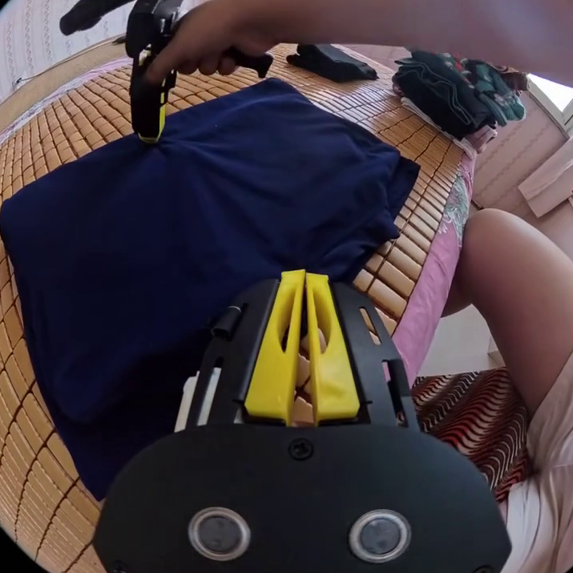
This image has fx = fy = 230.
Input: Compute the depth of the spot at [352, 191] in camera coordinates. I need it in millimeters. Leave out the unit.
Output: 259
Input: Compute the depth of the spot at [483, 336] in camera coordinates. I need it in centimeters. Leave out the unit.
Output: 99.0
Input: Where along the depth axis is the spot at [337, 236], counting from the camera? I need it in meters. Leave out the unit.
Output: 0.241
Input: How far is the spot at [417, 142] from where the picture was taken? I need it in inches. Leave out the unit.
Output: 16.1
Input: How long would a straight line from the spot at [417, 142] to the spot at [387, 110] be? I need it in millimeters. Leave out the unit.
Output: 143
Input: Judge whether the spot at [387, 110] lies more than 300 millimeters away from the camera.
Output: yes
